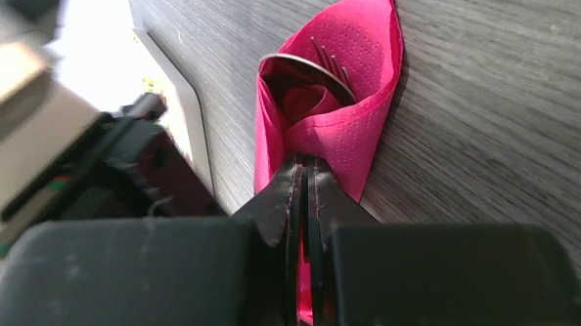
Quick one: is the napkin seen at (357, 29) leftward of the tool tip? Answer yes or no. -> no
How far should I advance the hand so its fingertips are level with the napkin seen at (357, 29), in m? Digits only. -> 0.013
